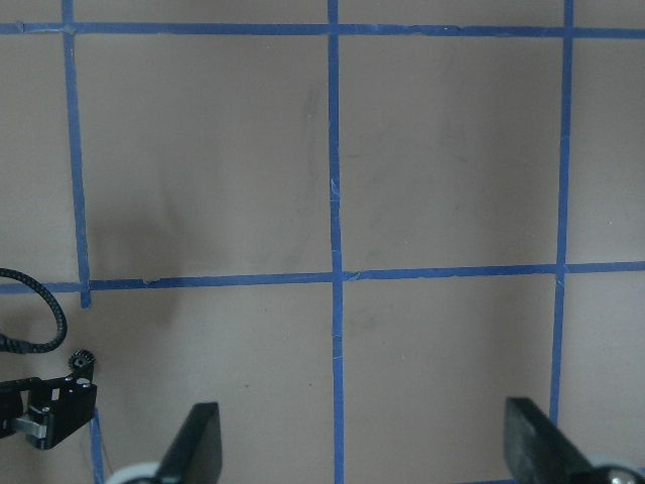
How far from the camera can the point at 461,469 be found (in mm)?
512

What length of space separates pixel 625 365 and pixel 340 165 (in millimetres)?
385

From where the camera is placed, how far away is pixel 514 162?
18.82 inches

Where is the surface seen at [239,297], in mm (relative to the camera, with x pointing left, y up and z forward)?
(85, -56, 469)

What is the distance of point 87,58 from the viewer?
1.413 ft

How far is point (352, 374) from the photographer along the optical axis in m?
0.488

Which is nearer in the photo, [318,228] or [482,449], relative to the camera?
[318,228]

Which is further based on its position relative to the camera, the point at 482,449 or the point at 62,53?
the point at 482,449

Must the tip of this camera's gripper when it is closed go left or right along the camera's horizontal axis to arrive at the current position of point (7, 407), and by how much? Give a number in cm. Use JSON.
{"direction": "left", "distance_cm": 23.9}

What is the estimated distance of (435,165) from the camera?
1.545 feet

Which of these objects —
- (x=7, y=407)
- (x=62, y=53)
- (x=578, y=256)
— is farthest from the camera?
(x=578, y=256)

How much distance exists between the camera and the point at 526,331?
50.0 cm

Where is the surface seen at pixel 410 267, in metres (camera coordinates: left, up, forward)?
(-0.088, -0.026, 0.481)

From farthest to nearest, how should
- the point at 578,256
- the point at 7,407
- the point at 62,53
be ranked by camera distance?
1. the point at 578,256
2. the point at 62,53
3. the point at 7,407

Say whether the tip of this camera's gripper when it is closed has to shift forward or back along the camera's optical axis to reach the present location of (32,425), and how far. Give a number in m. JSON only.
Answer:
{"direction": "forward", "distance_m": 0.179}

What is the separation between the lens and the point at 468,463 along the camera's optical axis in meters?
0.512

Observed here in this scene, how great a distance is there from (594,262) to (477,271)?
12.9 centimetres

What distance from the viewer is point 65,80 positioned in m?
0.431

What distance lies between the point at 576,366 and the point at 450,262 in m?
0.187

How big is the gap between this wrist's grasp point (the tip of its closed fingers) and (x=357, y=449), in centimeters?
37.6

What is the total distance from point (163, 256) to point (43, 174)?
0.436 ft

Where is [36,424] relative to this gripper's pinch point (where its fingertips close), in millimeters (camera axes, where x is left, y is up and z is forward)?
(223, -76, 181)

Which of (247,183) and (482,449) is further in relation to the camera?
(482,449)

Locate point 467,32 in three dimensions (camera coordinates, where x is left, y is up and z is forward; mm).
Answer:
(-139, 205, 458)

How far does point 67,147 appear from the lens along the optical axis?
0.438 meters

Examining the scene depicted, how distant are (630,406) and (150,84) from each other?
2.006 ft

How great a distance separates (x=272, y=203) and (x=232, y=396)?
0.202m
